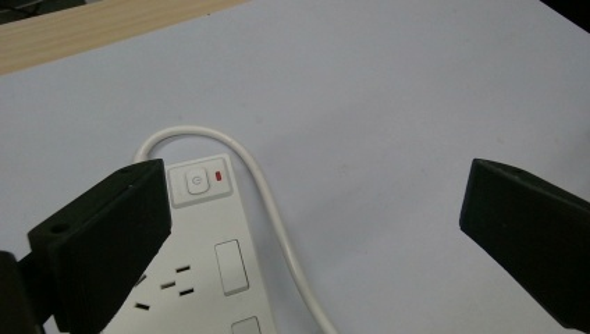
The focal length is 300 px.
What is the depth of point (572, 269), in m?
0.06
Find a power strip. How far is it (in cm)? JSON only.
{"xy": [198, 294], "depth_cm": 16.6}
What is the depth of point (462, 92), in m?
0.29
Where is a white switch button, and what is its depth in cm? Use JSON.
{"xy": [233, 272], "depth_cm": 17.2}
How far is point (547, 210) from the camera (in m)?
0.07
